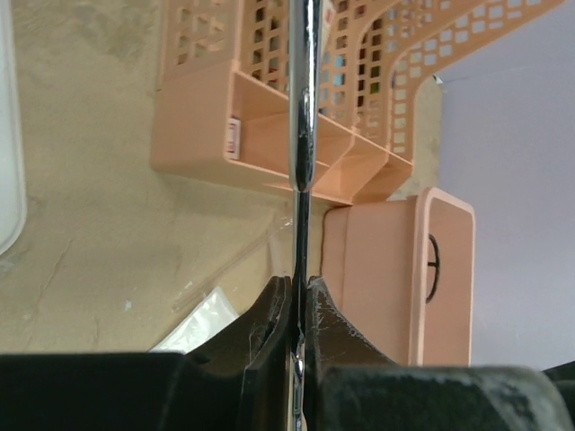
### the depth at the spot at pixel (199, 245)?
It's roughly 35 cm from the lens.

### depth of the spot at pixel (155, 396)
I'd say 3 cm.

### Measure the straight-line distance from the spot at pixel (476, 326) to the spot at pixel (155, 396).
I get 88 cm.

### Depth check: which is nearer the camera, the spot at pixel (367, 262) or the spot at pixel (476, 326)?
The spot at pixel (367, 262) is in front.

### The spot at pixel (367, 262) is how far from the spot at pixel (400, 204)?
Estimated: 8 cm.

